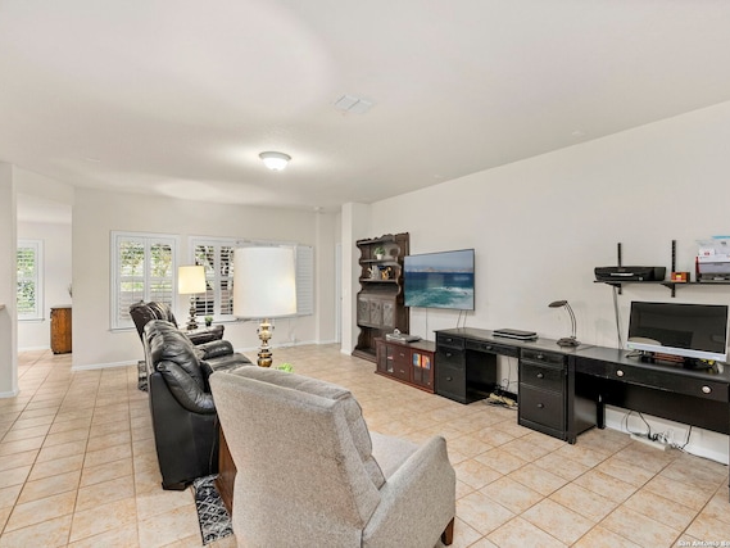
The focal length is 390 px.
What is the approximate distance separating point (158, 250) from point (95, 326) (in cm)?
141

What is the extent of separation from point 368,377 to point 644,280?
340 centimetres

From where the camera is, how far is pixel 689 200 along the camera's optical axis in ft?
9.86

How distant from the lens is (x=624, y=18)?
1930 millimetres

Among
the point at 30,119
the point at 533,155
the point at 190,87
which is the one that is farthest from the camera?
the point at 533,155

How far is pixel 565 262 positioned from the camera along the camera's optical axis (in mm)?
3831

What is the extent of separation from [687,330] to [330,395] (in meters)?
2.88

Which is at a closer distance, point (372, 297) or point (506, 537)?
point (506, 537)

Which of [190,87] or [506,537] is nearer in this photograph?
[506,537]

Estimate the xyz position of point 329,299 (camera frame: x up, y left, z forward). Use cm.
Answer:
(-52, 71, 789)

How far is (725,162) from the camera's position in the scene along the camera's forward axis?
111 inches

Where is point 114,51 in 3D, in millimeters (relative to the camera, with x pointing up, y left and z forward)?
(1269, 1428, 2275)

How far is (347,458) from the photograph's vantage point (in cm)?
129

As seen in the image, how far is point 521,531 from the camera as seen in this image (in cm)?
208

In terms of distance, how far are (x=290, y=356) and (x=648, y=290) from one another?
16.9 ft

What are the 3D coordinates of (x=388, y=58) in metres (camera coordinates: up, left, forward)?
(1.28, -0.14, 2.31)

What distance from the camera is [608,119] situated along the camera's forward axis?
3.14 metres

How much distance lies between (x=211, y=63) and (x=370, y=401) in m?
3.43

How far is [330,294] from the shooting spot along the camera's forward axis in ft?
25.9

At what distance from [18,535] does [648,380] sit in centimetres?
397

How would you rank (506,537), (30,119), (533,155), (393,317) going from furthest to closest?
(393,317) → (533,155) → (30,119) → (506,537)

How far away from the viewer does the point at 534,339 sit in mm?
3799
